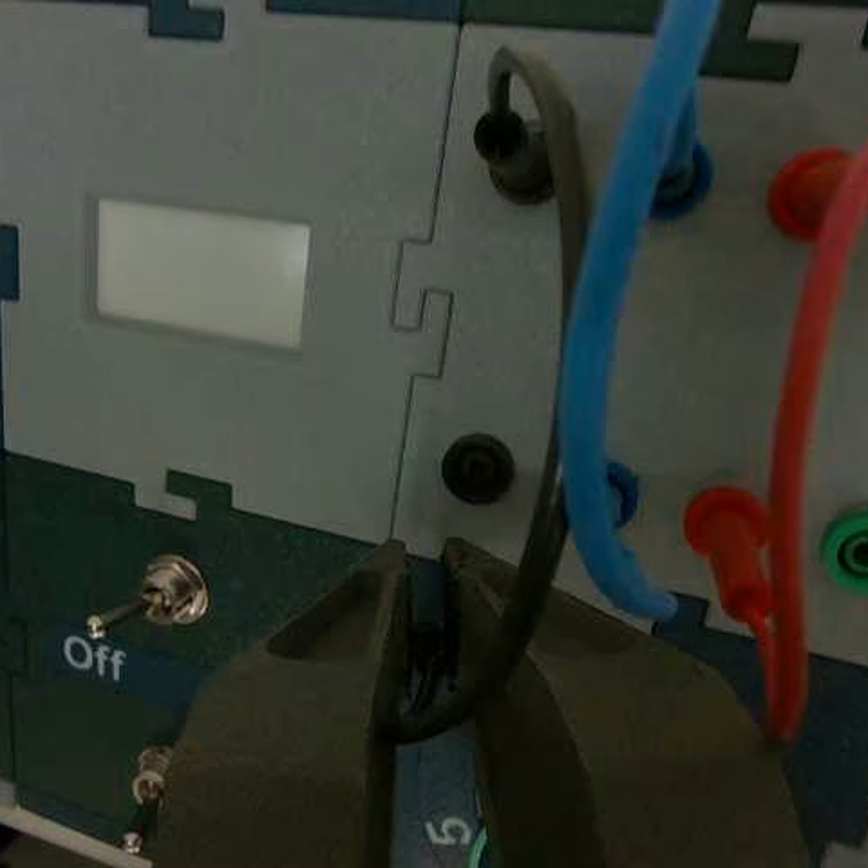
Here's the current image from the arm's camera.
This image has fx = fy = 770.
**The empty black socket at <476, 467> less wide than 1 inch? Yes or no?**
Yes

**The empty black socket at <476, 467> — depth? A rough figure will do. Say it as you would aloud.**
Six inches

